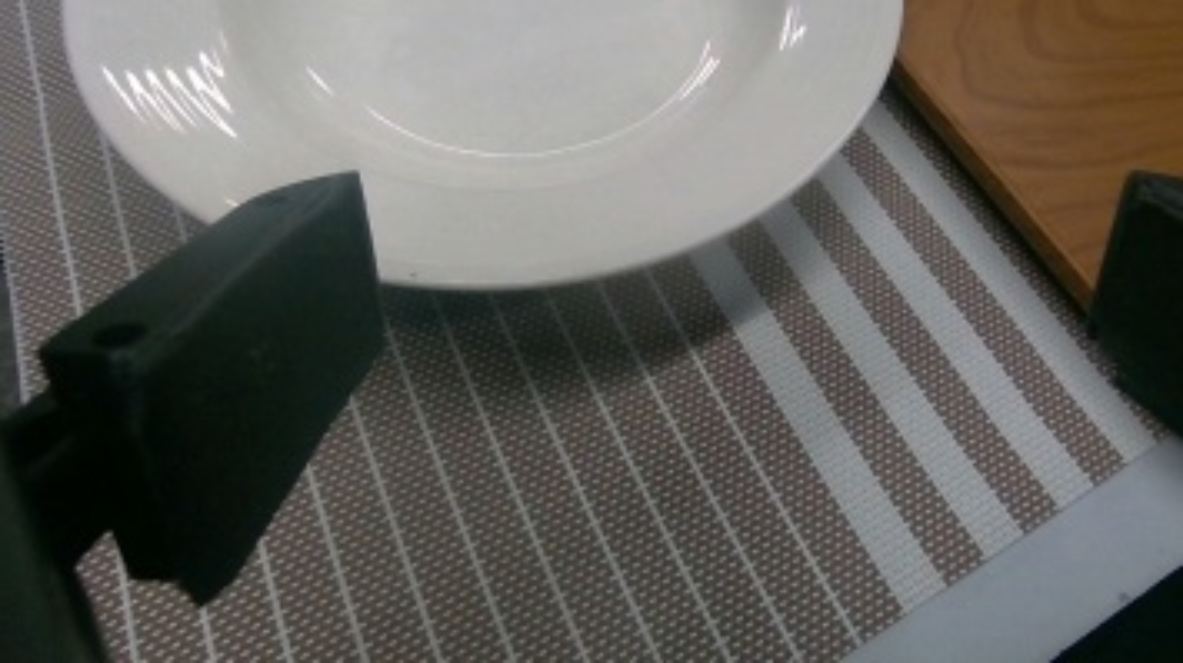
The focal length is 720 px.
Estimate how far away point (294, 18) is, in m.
0.20
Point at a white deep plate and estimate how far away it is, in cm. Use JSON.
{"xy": [568, 41], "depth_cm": 21.2}
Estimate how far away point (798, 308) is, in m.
0.18
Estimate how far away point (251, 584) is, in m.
0.15
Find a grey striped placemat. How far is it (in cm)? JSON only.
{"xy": [681, 461], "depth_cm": 16.4}
